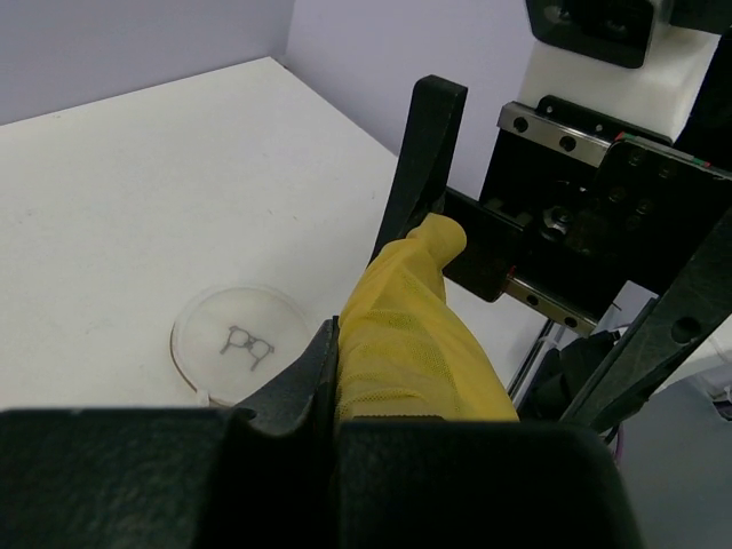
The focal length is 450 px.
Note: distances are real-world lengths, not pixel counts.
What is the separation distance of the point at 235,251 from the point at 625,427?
0.587 m

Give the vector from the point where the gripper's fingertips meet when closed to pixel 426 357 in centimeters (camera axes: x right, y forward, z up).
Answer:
(2.2, -3.6, -0.3)

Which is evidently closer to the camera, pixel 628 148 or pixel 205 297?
pixel 628 148

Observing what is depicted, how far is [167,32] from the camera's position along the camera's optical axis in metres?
0.659

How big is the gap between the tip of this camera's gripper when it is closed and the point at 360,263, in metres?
0.484

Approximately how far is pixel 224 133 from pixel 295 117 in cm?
14.0

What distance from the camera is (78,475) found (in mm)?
31

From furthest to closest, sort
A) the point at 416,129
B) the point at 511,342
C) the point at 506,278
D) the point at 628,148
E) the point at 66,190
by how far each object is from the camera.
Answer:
the point at 511,342, the point at 66,190, the point at 506,278, the point at 416,129, the point at 628,148

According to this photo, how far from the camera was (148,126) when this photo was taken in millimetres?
645

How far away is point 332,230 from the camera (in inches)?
25.59

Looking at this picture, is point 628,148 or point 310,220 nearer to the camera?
point 628,148

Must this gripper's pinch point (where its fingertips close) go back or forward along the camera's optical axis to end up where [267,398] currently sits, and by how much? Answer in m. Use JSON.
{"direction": "back", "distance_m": 0.066}

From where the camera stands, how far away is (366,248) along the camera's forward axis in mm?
652

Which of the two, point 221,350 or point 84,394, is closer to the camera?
point 84,394

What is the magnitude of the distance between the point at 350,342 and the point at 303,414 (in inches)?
1.90

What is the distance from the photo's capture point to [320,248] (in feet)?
2.042

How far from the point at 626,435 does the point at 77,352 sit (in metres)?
0.687

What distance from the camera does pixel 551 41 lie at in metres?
0.158

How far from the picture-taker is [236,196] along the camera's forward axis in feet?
2.055

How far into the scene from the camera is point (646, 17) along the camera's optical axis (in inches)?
5.11

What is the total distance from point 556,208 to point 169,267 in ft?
1.504

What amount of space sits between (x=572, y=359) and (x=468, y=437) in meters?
0.531

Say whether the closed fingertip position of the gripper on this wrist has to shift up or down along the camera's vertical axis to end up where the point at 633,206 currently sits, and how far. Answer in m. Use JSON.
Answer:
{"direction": "up", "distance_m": 0.043}

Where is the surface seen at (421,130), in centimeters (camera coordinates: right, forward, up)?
(2.3, 18.3, 6.0)

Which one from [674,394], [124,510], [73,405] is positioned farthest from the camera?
[674,394]

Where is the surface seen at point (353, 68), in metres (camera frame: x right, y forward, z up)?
(-0.019, 0.822, 0.386)

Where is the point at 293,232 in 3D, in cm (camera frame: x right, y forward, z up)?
(-9.8, 62.2, 6.2)
